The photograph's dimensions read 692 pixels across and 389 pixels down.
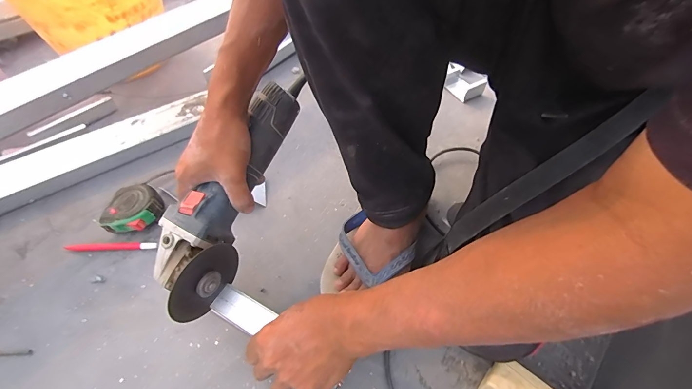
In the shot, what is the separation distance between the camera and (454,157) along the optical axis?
63.6cm

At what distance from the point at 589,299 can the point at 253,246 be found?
0.446m

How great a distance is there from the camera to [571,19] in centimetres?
23.0

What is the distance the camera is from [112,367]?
0.417 m

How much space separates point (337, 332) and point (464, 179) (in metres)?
0.408

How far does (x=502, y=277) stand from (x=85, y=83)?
59.9 cm

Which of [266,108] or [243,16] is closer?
[243,16]

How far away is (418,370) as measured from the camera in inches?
16.78

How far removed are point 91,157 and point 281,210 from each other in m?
0.352

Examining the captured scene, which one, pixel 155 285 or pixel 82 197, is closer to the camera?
pixel 155 285

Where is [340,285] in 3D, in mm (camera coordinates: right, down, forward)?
(-7, 124, 464)

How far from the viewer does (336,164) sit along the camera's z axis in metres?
0.630

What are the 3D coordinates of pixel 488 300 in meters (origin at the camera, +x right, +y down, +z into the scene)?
(0.088, 0.066, 0.211)

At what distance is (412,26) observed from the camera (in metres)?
0.216

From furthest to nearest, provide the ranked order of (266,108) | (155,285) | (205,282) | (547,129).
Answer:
(155,285) → (266,108) → (205,282) → (547,129)

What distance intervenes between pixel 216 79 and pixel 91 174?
41.0cm

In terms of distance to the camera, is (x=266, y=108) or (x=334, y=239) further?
(x=334, y=239)

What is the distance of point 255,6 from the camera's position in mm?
343

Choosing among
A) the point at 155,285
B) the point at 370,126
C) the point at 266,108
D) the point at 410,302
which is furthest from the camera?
the point at 155,285

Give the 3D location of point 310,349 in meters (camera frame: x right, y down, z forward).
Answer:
(-0.035, 0.150, 0.330)

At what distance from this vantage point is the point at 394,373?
1.379ft

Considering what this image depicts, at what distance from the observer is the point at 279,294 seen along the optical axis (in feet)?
1.572

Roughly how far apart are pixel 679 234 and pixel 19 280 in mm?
718
